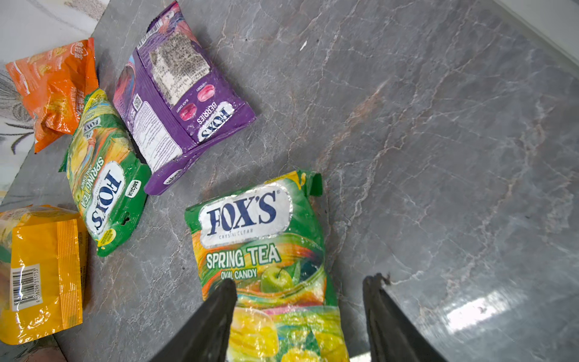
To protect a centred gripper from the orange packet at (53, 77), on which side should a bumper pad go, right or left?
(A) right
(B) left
(B)
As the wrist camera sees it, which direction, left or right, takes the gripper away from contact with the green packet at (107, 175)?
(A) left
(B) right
(B)
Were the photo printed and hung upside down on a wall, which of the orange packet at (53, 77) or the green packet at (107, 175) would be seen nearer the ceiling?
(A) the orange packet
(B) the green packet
(B)
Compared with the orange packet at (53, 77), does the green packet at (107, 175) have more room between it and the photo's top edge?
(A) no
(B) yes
(B)
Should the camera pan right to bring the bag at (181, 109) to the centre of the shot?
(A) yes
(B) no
(B)
